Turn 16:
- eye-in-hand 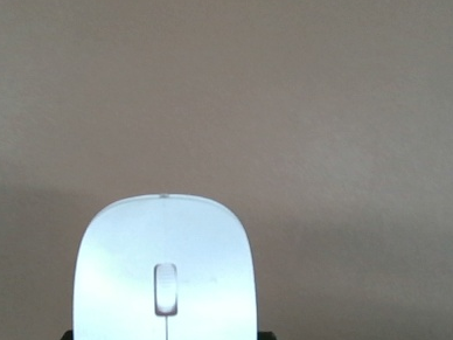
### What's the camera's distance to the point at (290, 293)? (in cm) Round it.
30 centimetres

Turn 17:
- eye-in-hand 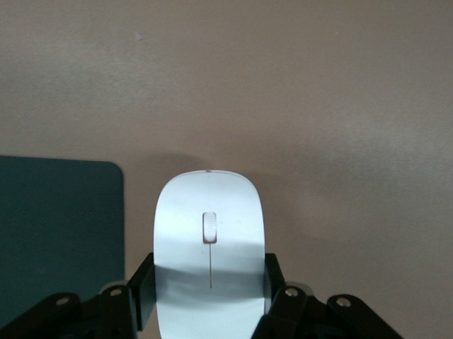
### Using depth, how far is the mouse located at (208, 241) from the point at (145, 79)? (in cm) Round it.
12 centimetres

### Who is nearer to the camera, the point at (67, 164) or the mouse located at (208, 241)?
the mouse located at (208, 241)

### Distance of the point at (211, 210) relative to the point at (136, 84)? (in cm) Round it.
11 centimetres

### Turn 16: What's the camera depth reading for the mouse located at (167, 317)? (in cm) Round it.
13 centimetres

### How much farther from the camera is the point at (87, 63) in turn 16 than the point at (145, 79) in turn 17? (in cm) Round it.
9 centimetres

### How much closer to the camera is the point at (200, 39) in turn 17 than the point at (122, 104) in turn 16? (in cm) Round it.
10 centimetres

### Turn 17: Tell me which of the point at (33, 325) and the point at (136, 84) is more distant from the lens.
the point at (136, 84)

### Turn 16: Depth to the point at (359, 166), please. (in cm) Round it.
31 centimetres

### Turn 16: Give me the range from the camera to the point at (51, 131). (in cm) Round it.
27 centimetres

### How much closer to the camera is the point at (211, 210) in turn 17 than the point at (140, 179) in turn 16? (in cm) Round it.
15 centimetres

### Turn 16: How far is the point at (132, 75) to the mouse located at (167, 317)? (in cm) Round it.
19 centimetres

